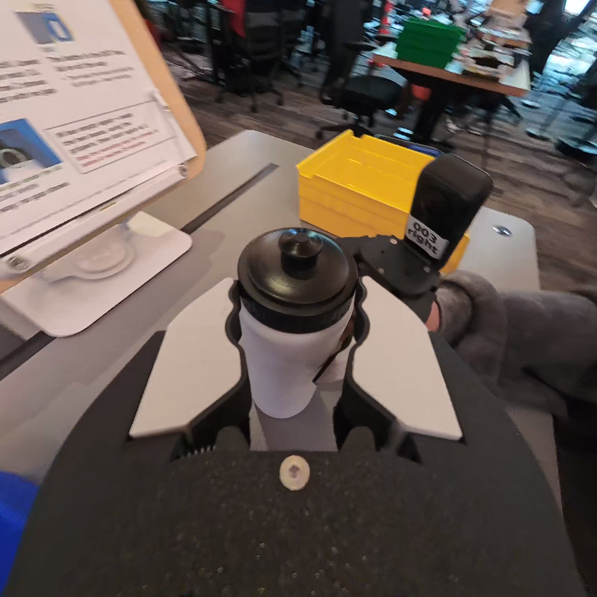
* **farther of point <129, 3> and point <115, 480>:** Point <129, 3>
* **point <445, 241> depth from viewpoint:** 0.193 m
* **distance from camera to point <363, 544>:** 0.041 m
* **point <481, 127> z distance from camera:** 2.823 m
